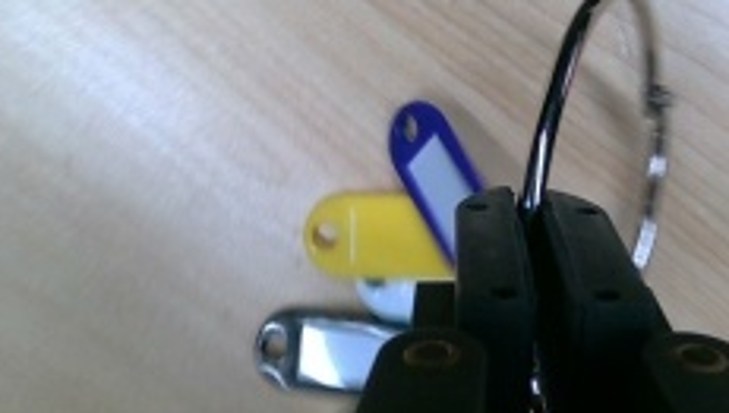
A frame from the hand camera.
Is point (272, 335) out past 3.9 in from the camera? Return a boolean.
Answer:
true
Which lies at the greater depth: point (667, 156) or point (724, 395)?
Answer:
point (667, 156)
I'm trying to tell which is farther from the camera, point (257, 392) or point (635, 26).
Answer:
point (257, 392)
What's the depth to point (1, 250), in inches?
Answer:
7.5
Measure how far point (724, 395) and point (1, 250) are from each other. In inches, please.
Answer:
7.2
